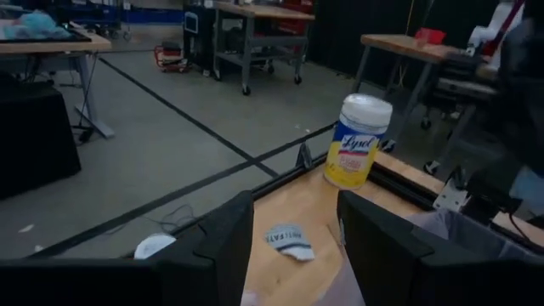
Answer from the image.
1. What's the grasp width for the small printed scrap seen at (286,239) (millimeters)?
86
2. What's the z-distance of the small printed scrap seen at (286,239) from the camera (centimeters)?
51.8
